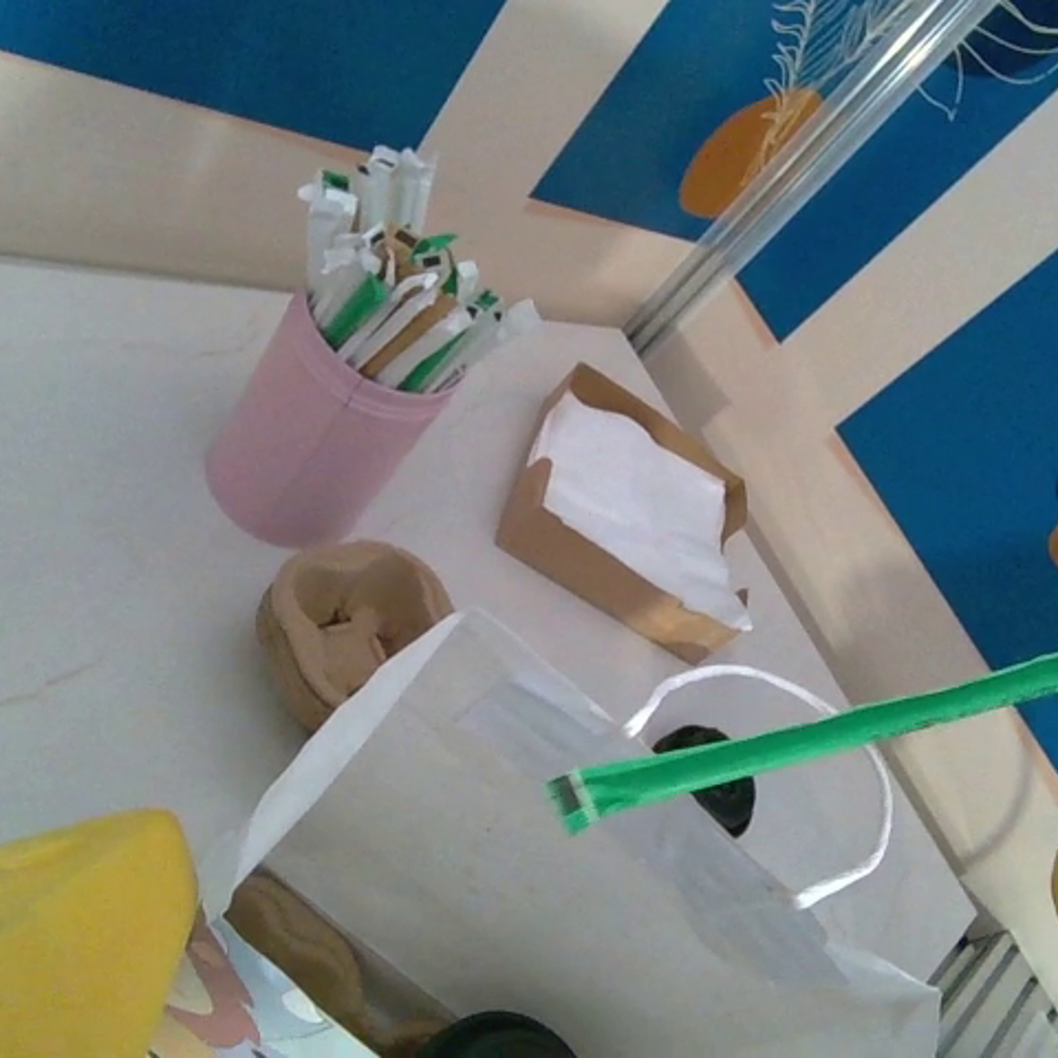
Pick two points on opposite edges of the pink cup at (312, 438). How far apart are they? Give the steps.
Physical size ≈ 9.6 cm
Opposite edges: (243, 393), (384, 484)
Size in the image = √((384 − 243)² + (484 − 393)²) = 168 px
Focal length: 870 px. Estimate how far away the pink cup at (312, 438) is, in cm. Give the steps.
Depth = focal length × physical size ÷ size in the image = 870 × 9.6 ÷ 168 = 49.7 cm
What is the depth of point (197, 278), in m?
0.656
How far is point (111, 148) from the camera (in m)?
0.536
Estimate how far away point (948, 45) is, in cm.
78.0
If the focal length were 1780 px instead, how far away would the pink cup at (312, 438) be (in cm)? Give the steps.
Depth = focal length × physical size ÷ size in the image = 1780 × 9.6 ÷ 168 = 101.7 cm
